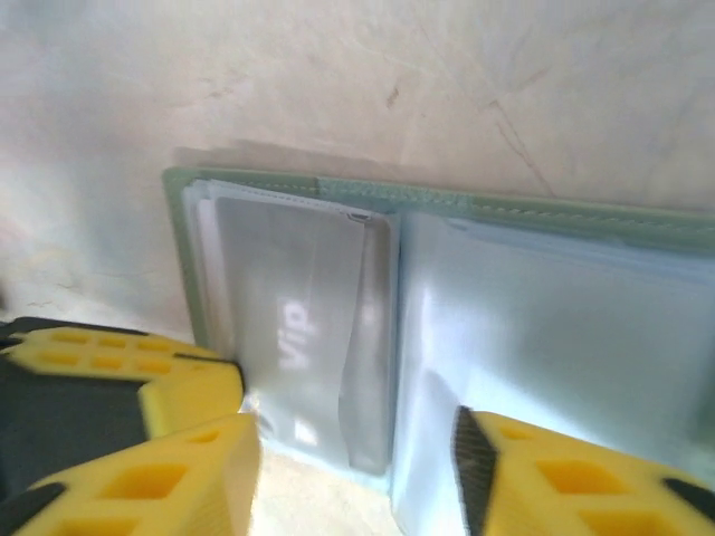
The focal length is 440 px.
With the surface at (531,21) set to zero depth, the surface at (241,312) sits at 6.4cm.
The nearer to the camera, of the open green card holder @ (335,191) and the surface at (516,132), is the surface at (516,132).
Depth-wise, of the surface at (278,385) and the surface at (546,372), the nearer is the surface at (546,372).
